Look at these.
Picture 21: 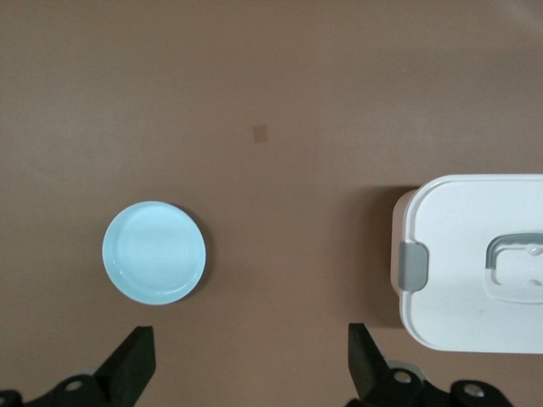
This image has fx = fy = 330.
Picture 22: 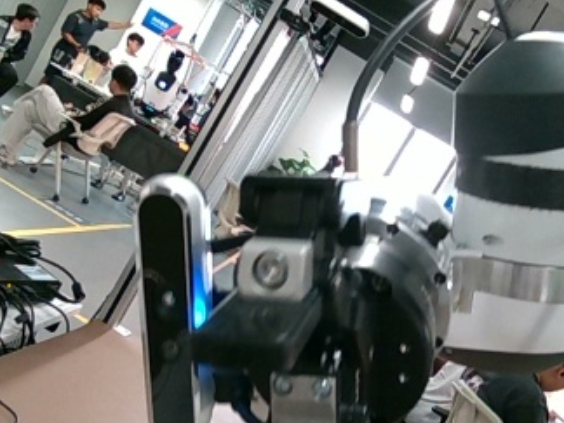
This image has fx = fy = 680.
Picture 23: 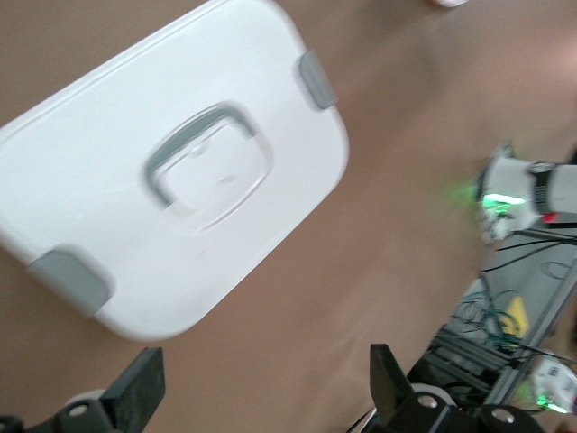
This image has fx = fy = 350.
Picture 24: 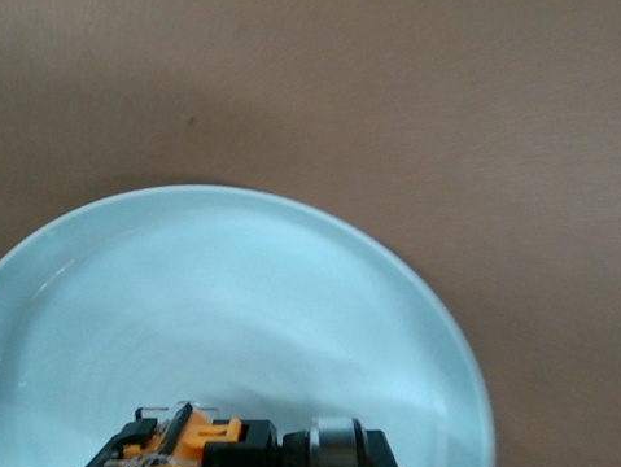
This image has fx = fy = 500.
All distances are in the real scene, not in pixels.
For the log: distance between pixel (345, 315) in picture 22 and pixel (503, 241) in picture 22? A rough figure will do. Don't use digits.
five inches

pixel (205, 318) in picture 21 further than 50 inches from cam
no

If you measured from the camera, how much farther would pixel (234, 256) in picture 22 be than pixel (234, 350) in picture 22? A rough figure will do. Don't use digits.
three inches

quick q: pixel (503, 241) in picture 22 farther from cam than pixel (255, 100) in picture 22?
no

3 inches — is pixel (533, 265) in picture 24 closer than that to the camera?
no

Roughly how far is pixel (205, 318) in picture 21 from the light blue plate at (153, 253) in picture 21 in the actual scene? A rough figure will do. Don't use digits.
six inches

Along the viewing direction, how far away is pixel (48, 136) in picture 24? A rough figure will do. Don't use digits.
six inches

